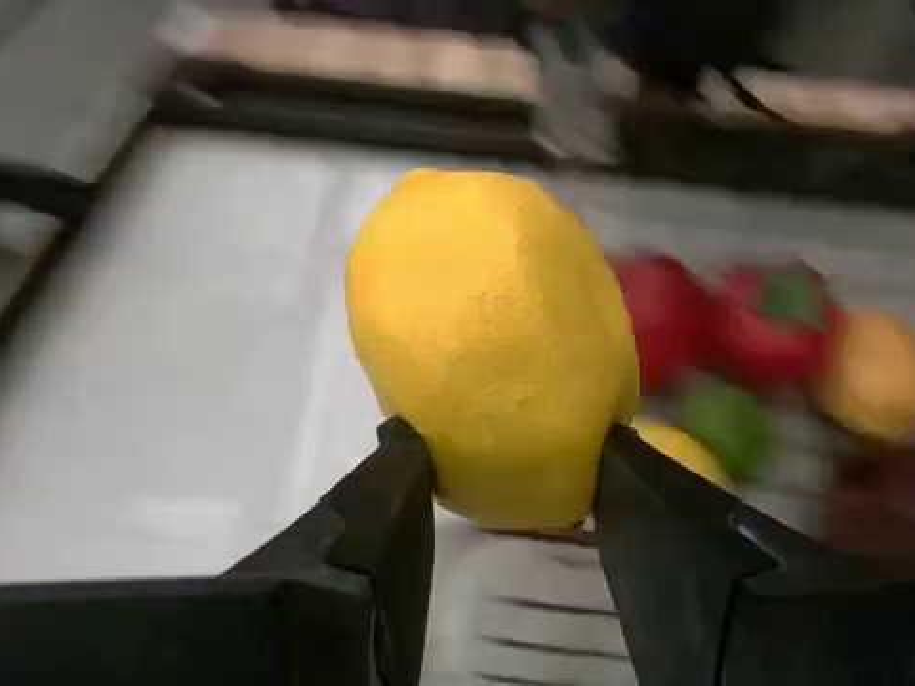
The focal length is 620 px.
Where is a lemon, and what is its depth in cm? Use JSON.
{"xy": [492, 336], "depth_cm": 9.5}
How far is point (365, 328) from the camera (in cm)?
10.5
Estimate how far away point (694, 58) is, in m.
0.397
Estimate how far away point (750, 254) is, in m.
0.419
